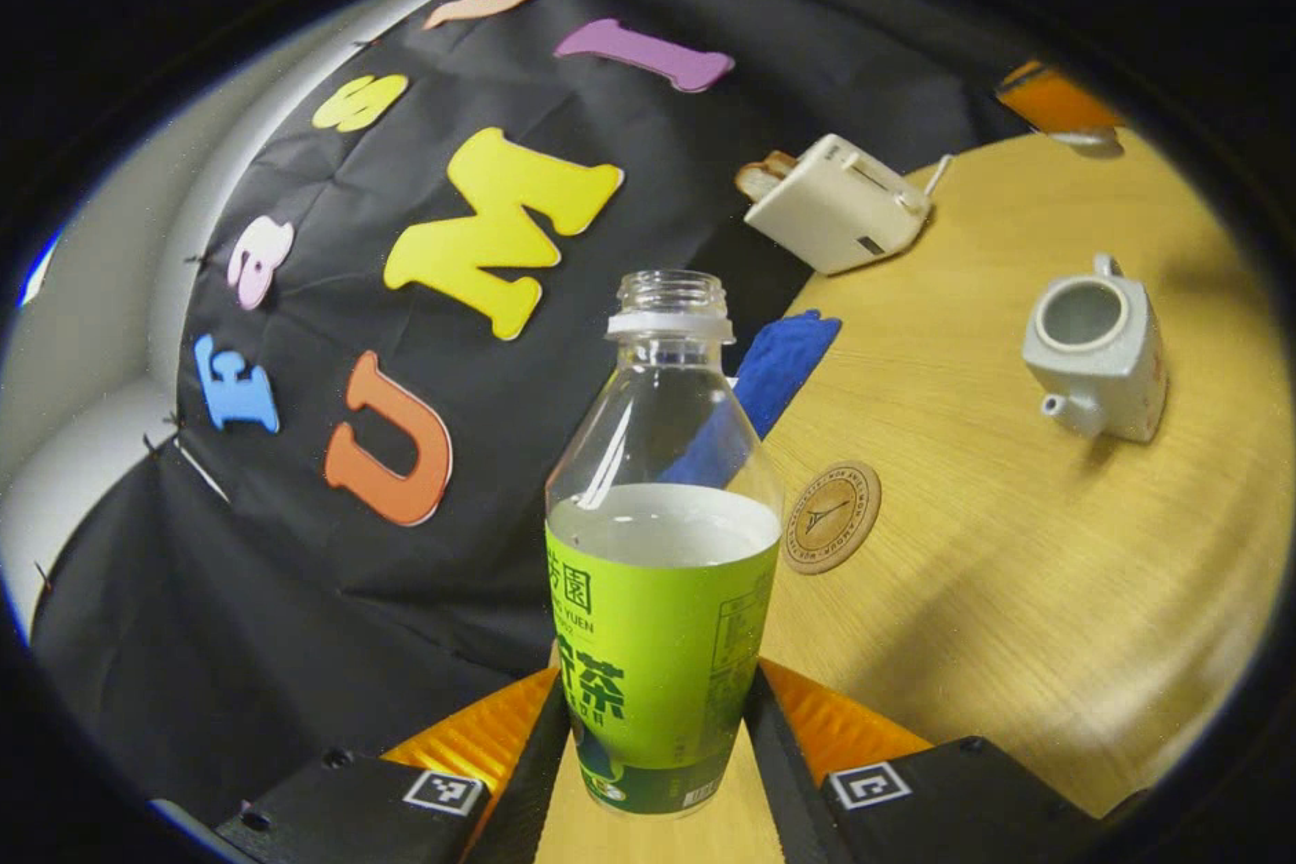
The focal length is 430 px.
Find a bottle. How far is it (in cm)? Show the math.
Position in the image: (667, 492)
Endpoints: (547, 542), (777, 542)
Size in pixels = 777 − 547 = 230 px
Physical size ≈ 5.2 cm
Distance = focal length × physical size ÷ size in pixels = 430 × 5.2 ÷ 230 = 9.7 cm
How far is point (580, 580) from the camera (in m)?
0.092
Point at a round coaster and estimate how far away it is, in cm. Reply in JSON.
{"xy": [832, 517], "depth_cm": 31.8}
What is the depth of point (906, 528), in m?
0.243
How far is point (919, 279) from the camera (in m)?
0.353
